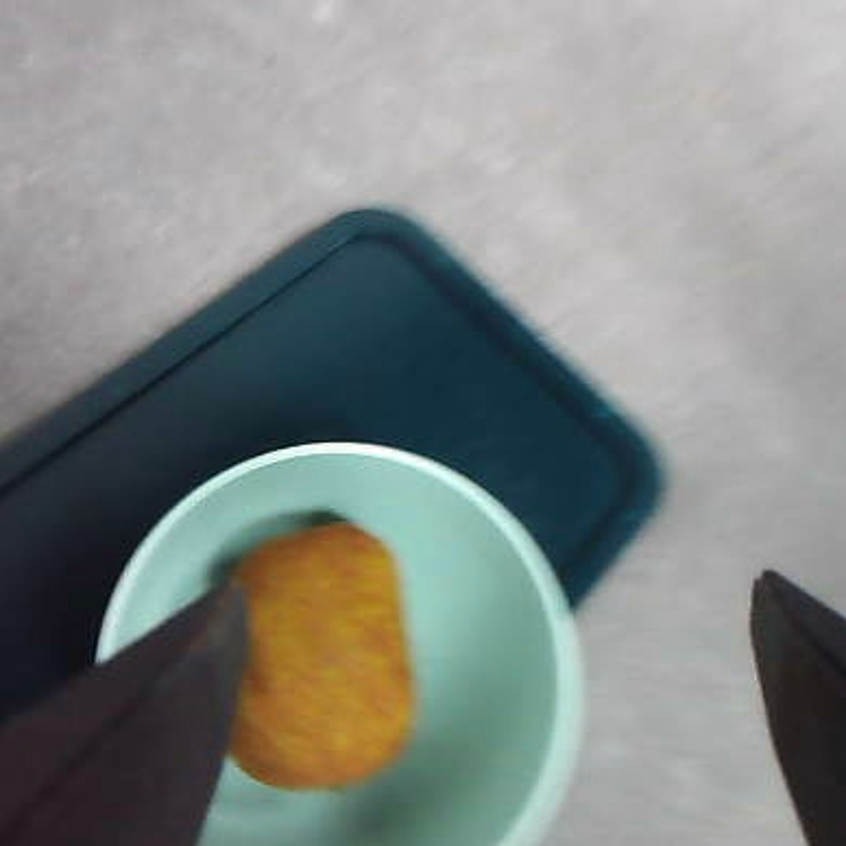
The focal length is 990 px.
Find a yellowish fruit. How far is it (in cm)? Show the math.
Position in the image: (317, 657)
Edge pixels: (323, 524), (323, 788)
Apparent size = 788 − 524 = 264 px
Physical size ≈ 7.2 cm
Distance from the camera = focal length × physical size / apparent size = 990 × 7.2 / 264 = 27.0 cm
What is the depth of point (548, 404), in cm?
37.4
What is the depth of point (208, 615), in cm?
11.0
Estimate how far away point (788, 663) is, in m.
0.107
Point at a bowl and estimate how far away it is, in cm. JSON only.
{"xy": [509, 607], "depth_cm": 29.5}
